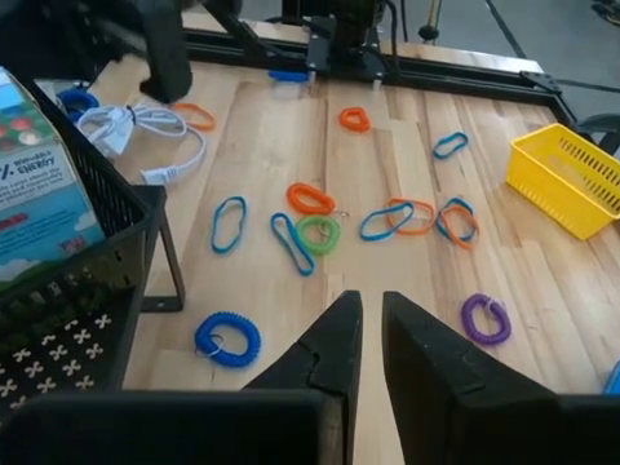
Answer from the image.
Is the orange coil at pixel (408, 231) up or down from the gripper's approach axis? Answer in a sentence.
In gripper coordinates, the vertical direction toward the orange coil at pixel (408, 231) is down.
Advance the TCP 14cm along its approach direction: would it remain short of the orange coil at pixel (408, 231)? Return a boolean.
true
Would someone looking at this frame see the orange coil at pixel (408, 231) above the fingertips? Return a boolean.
True.
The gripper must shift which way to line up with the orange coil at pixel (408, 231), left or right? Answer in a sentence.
Measured against the claw, the orange coil at pixel (408, 231) lies right.
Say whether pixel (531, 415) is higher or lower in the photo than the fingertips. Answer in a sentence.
In the photo, pixel (531, 415) appears lower than the fingertips.
